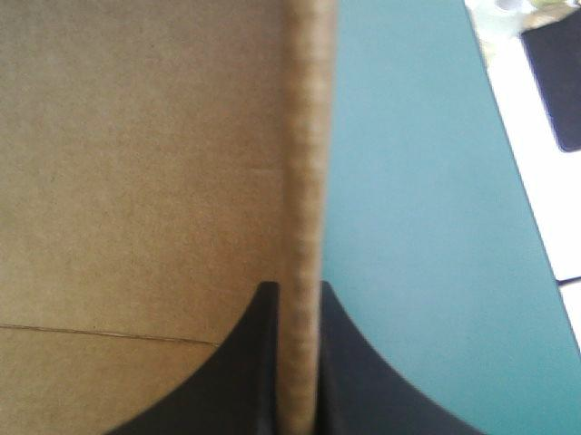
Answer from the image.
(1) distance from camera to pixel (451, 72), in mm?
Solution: About 386 millimetres from the camera.
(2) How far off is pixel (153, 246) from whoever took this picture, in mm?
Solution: Roughly 173 millimetres from the viewpoint.
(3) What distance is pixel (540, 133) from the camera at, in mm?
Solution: It's 378 millimetres away.
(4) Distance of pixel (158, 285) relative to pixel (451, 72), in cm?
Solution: 32 centimetres or so.
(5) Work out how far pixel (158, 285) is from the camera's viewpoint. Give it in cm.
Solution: Estimated at 18 centimetres.
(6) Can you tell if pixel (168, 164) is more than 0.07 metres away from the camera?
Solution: yep
